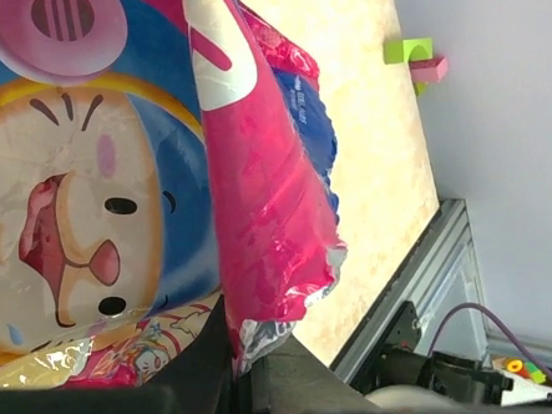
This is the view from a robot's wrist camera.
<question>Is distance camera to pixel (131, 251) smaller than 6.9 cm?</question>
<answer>No</answer>
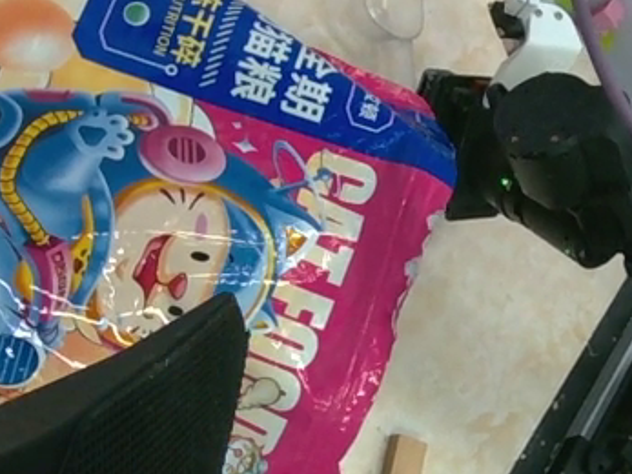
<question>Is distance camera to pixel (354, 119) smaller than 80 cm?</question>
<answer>Yes</answer>
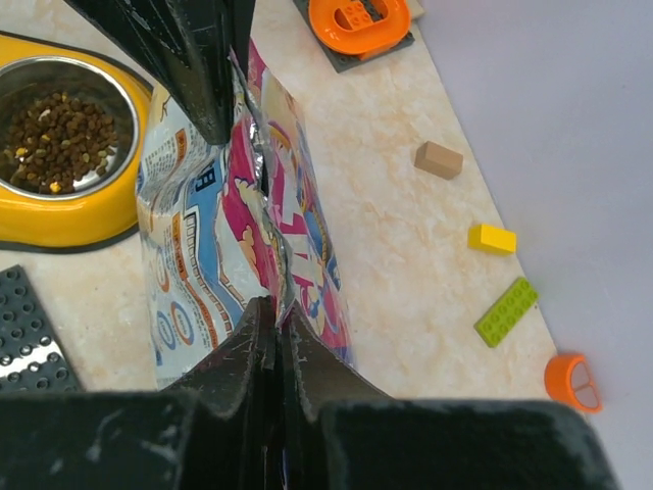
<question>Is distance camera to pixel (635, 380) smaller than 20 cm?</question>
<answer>No</answer>
